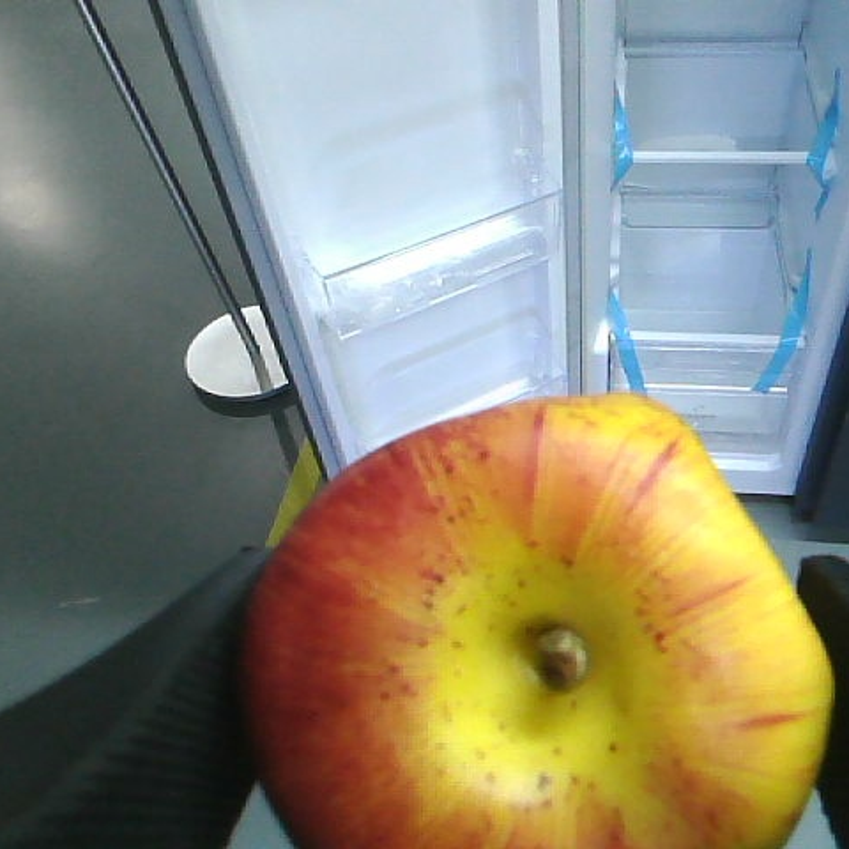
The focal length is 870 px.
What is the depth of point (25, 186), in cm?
236.9
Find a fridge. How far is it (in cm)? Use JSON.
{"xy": [496, 202], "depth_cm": 95.6}
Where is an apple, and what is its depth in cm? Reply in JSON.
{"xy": [531, 635], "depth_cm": 10.2}
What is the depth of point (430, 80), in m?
0.83
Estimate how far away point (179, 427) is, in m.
1.73
